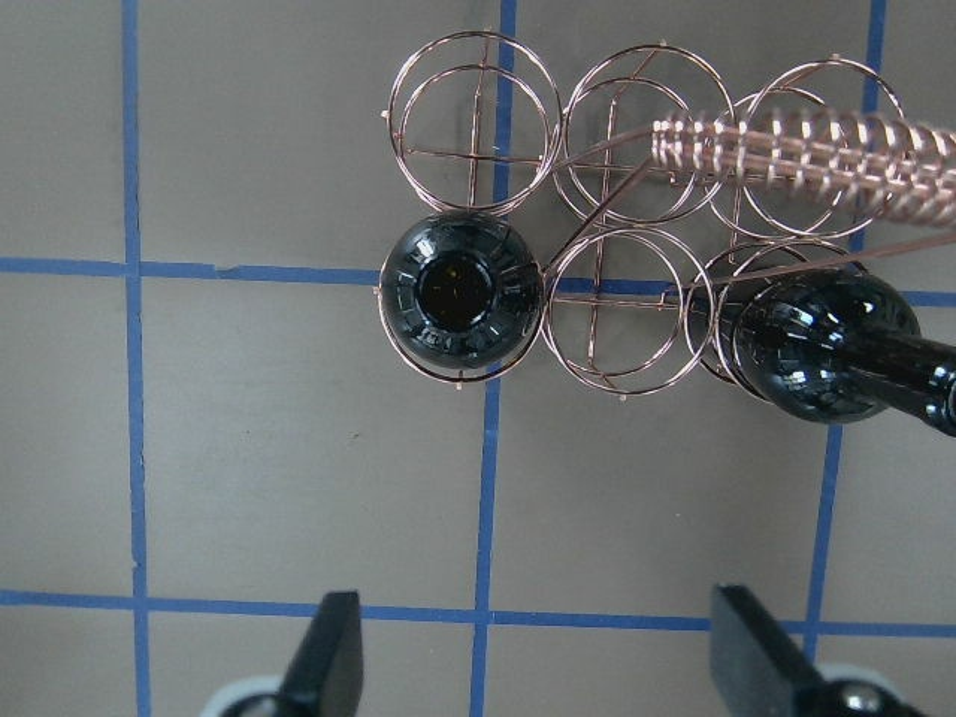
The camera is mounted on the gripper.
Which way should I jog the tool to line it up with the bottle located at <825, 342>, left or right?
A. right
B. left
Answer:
A. right
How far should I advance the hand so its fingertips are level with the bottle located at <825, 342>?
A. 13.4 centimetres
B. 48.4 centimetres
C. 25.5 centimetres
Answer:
A. 13.4 centimetres
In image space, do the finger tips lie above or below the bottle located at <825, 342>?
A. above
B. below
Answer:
B. below
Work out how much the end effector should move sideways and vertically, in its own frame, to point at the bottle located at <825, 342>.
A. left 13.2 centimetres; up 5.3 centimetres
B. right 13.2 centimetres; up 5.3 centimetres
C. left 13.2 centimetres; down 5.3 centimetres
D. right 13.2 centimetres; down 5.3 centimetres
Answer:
B. right 13.2 centimetres; up 5.3 centimetres
